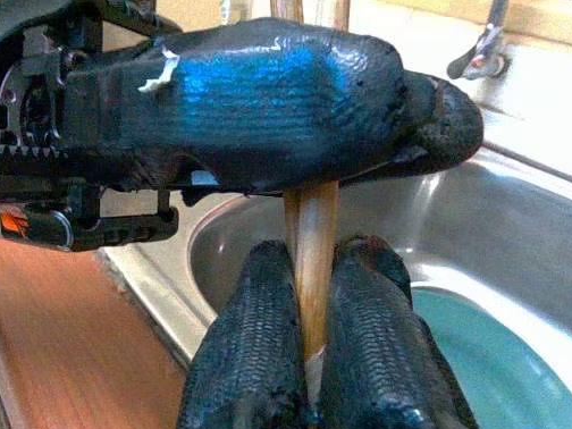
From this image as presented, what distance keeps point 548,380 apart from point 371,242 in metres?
0.360

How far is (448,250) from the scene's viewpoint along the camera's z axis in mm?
536

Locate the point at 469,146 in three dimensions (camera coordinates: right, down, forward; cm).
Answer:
(3.2, -1.2, 8.2)

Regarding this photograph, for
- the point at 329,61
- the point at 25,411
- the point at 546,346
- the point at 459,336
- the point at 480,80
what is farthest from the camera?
the point at 480,80

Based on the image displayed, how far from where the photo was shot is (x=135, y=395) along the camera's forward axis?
20.4 centimetres

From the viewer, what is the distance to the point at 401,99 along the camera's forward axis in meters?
0.070

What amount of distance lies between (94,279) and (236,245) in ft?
0.464

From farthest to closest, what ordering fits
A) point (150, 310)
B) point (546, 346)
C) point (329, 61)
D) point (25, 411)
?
point (546, 346) > point (150, 310) > point (25, 411) > point (329, 61)

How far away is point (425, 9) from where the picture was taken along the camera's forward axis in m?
0.624

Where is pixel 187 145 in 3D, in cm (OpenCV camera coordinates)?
(-1.6, -1.1, 7.5)

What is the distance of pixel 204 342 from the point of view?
70 mm

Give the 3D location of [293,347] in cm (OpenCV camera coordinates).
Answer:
(0.1, 1.9, 6.6)

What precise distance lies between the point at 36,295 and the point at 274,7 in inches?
9.60

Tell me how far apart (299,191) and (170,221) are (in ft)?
0.232

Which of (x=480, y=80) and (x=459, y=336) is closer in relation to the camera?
(x=459, y=336)

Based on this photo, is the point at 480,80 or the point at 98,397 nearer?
the point at 98,397

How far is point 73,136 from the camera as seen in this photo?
0.310 feet

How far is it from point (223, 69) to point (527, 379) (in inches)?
15.42

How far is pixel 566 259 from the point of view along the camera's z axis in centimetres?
46.4

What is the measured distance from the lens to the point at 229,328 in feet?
0.222

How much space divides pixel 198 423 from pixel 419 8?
2.225ft

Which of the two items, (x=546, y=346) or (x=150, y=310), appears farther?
(x=546, y=346)

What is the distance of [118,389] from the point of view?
20.6cm
